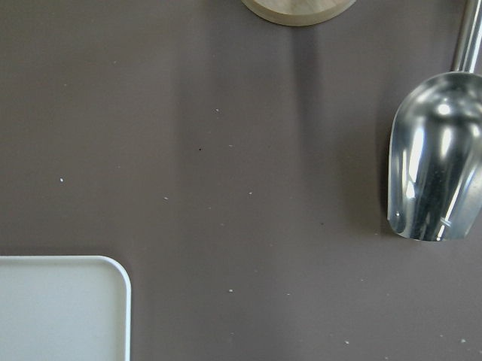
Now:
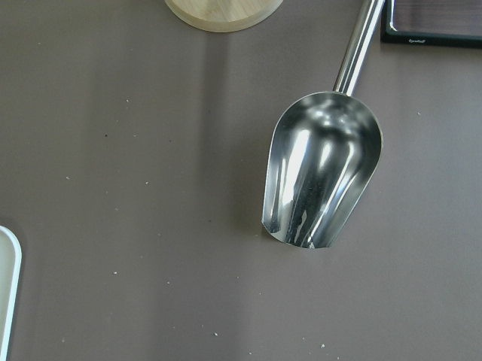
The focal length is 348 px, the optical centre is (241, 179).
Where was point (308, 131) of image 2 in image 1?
[426, 119]
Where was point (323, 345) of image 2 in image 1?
[463, 340]
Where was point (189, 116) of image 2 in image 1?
[285, 118]
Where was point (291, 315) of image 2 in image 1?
[424, 314]
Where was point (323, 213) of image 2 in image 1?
[452, 203]
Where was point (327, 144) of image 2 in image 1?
[448, 130]
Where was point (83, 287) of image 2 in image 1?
[200, 309]
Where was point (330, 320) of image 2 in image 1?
[468, 314]
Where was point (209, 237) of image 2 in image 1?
[325, 242]
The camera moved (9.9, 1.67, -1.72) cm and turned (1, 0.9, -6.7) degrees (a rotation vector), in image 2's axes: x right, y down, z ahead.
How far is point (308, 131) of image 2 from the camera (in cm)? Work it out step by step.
Same point in image 1: (426, 119)
Lens distortion: small
Without the rotation = (426, 119) rotated by (-1, -0.9, 6.7) degrees = (424, 147)
Parallax in x = 424 - 308 = 116 px
Pixels from centre = 424 - 241 = 183 px
Depth = (focal length * move right - pixels from centre * move ahead) / parallax = (348 * 9.9 - 183 * (-1.72)) / 116 = (3445.2 - (-314.76)) / 116 = 3759.96 / 116 = 32.4 cm
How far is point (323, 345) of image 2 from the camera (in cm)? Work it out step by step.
Same point in image 1: (463, 340)
Lens distortion: small
Without the rotation = (463, 340) rotated by (-1, -0.9, 6.7) degrees = (437, 370)
Parallax in x = 437 - 323 = 114 px
Pixels from centre = 437 - 241 = 196 px
Depth = (focal length * move right - pixels from centre * move ahead) / parallax = (348 * 9.9 - 196 * (-1.72)) / 114 = (3445.2 - (-337.12)) / 114 = 3782.32 / 114 = 33.2 cm
